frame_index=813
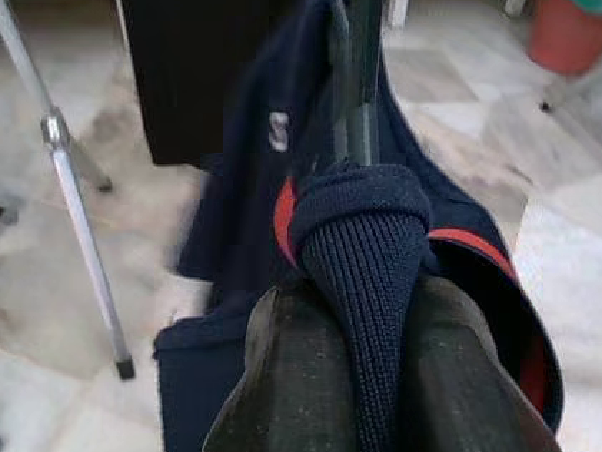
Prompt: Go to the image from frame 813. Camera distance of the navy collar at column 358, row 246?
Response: approximately 2.8 inches

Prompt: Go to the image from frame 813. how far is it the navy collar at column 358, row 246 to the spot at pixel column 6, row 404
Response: approximately 37.8 inches

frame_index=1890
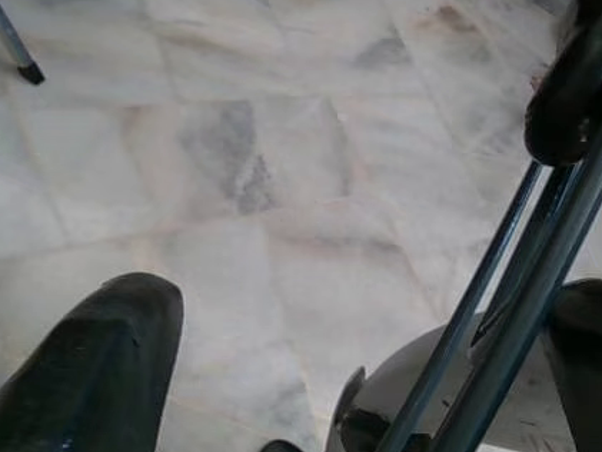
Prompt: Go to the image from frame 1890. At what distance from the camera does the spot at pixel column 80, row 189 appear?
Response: approximately 36.4 inches

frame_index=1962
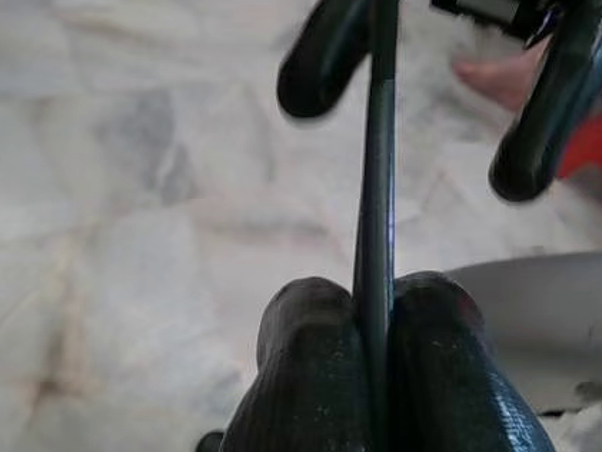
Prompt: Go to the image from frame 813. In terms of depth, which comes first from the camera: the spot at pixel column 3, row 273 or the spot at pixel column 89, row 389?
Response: the spot at pixel column 89, row 389

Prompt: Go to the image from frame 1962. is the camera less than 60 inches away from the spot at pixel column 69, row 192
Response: yes

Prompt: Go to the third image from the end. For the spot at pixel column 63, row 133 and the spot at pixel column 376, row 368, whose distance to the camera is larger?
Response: the spot at pixel column 63, row 133

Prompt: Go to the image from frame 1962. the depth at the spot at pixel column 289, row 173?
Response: approximately 43.9 inches

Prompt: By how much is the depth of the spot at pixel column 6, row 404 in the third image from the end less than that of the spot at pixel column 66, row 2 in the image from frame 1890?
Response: 8.9 inches

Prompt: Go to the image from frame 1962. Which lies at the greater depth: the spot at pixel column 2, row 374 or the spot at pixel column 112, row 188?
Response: the spot at pixel column 112, row 188

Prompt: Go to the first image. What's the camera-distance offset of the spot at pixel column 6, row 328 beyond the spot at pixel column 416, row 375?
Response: approximately 35.7 inches

